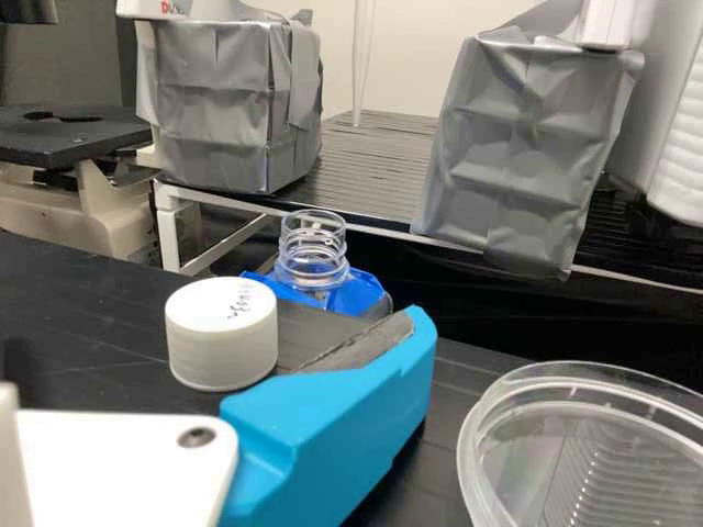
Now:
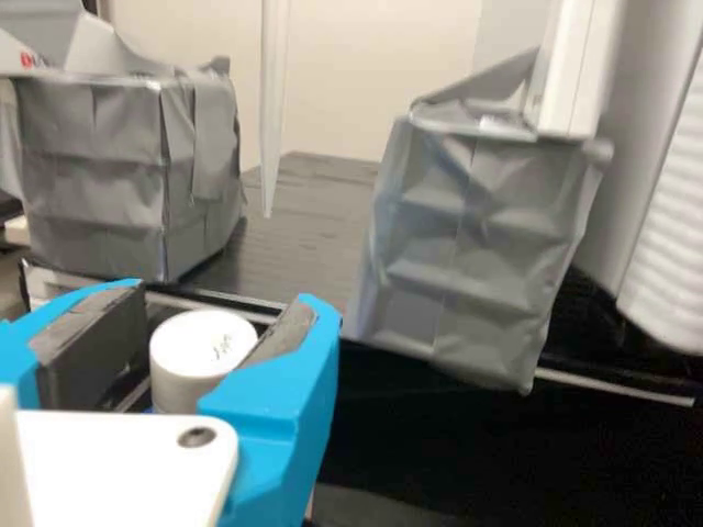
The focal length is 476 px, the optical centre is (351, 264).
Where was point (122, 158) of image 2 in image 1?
[237, 88]
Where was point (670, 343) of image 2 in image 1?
[686, 219]
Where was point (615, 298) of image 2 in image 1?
[646, 193]
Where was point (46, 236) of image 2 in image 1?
[175, 155]
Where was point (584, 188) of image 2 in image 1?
[620, 93]
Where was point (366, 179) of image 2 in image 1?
[422, 130]
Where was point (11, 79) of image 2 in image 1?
[152, 24]
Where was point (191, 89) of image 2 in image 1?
[289, 31]
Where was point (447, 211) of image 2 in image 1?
[504, 118]
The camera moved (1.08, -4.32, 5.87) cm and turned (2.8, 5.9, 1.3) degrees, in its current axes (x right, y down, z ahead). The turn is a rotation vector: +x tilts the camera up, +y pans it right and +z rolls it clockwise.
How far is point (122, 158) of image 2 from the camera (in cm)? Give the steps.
Same point in image 1: (237, 88)
Lens distortion: small
With the camera's turn undone = (237, 88) rotated by (-2.8, -5.9, -1.3) degrees = (182, 112)
Shift in x = 182 − 122 = 60 px
Pixels from centre = 182 − 351 = -169 px
Depth = (focal length × move right − pixels from centre × move ahead) ÷ shift = (476 × 1.08 − (-169) × 5.87) ÷ 60 = (514.08 − (-992.03)) ÷ 60 = 1506.11 ÷ 60 = 25.1 cm
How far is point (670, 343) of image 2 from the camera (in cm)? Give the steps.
Same point in image 1: (686, 219)
Lens distortion: small
With the camera's turn undone = (686, 219) rotated by (-2.8, -5.9, -1.3) degrees = (616, 238)
Shift in y = 238 − 343 = -105 px
Pixels from centre = 238 − 264 = -26 px
Depth = (focal length × move down − pixels from centre × move ahead) ÷ shift = (476 × (-4.32) − (-26) × 5.87) ÷ (-105) = (-2056.32 − (-152.62)) ÷ (-105) = -1903.7 ÷ (-105) = 18.1 cm
